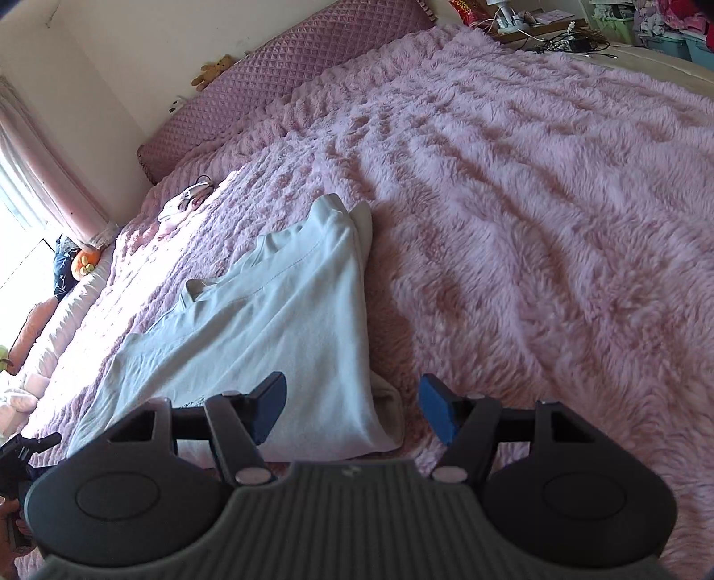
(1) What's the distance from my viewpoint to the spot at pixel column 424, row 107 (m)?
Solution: 0.600 m
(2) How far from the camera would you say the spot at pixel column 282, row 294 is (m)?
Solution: 0.327 m
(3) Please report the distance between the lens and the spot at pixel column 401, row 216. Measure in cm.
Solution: 33.1 cm
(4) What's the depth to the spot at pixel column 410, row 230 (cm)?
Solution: 29.5 cm
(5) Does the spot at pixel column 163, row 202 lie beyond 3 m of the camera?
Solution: No
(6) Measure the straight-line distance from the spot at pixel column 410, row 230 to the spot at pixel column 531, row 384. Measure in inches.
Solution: 7.3 in
